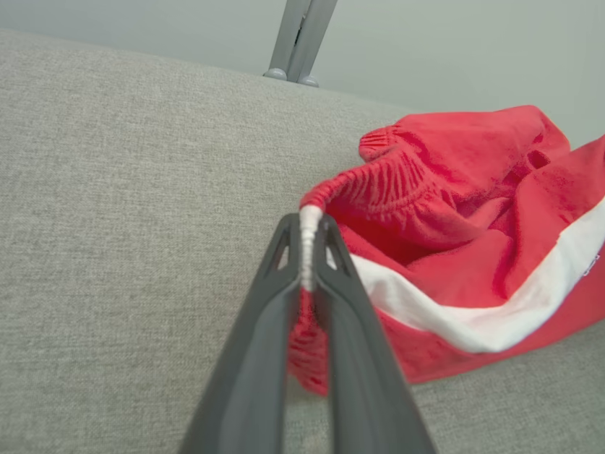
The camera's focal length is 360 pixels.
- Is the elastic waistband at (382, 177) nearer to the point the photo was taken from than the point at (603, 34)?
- yes
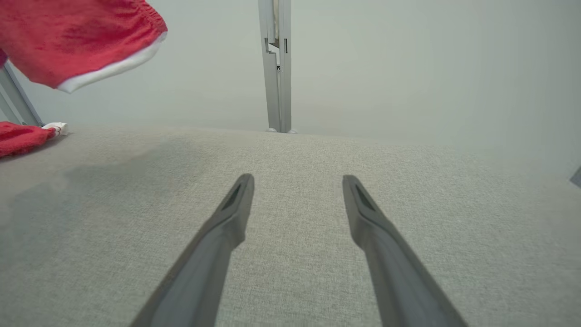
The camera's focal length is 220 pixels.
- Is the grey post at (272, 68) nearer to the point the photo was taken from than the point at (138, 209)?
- no
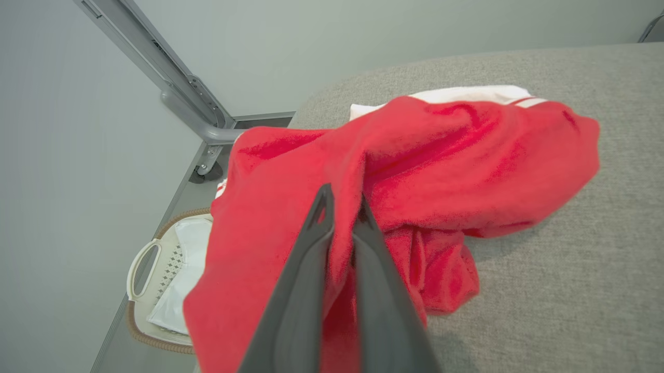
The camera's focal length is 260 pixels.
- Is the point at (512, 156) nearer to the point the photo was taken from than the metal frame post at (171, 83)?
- yes
